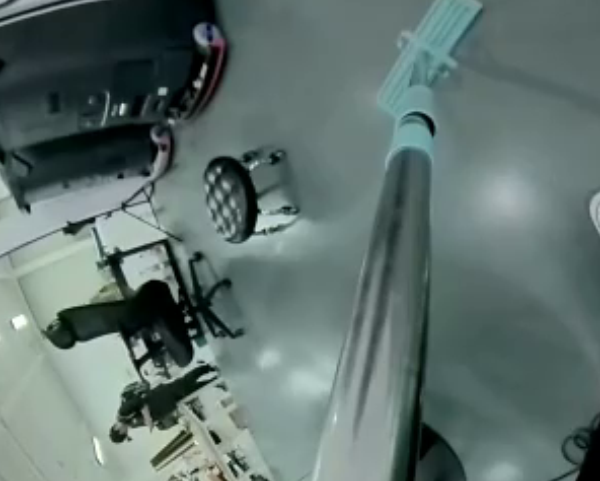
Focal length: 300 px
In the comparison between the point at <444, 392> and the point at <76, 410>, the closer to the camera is the point at <444, 392>.
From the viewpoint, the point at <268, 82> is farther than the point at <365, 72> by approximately 13 inches.
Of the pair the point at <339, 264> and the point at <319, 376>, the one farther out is the point at <319, 376>.
